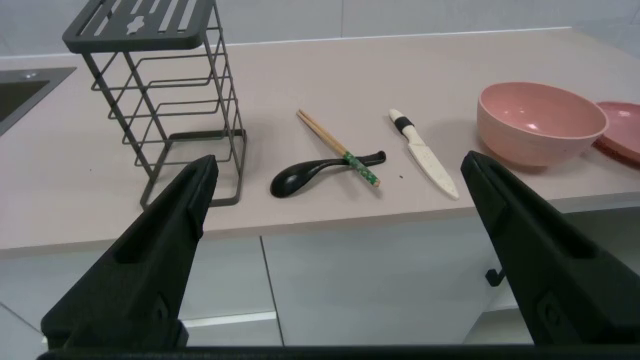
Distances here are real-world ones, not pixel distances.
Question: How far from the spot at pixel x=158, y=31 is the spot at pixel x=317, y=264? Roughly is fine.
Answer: 33 centimeters.

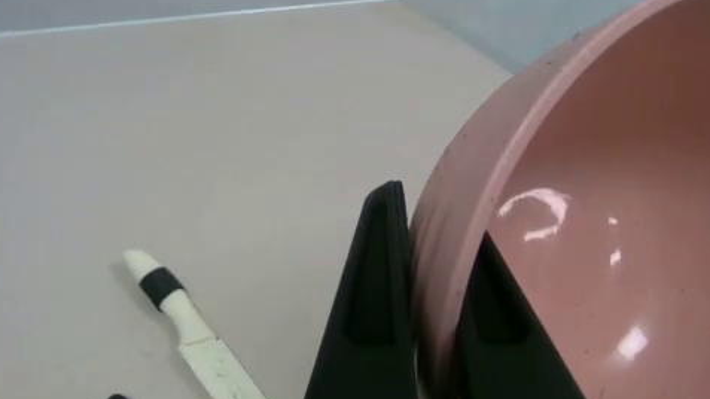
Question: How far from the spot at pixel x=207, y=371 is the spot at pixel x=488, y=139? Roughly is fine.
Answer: 30 centimeters.

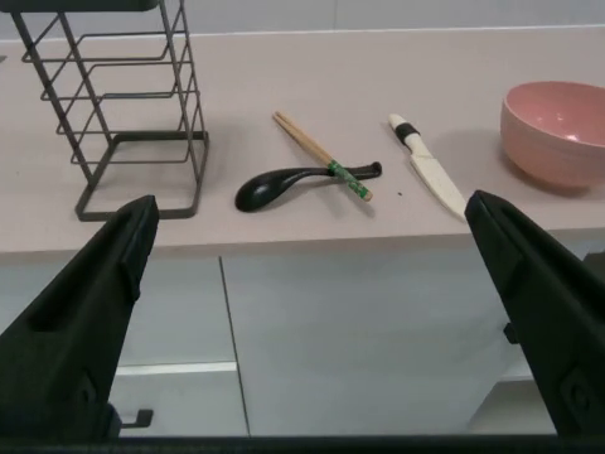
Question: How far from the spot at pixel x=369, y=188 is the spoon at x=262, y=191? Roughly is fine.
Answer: 12 centimeters.

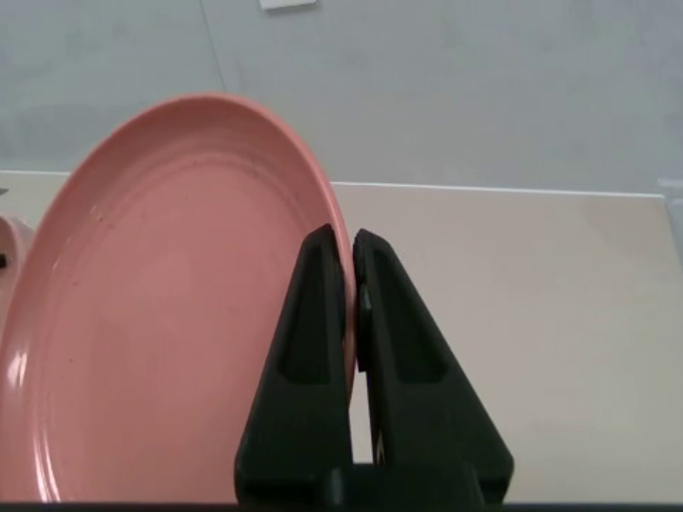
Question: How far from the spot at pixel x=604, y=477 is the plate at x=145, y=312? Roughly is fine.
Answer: 34 centimeters.

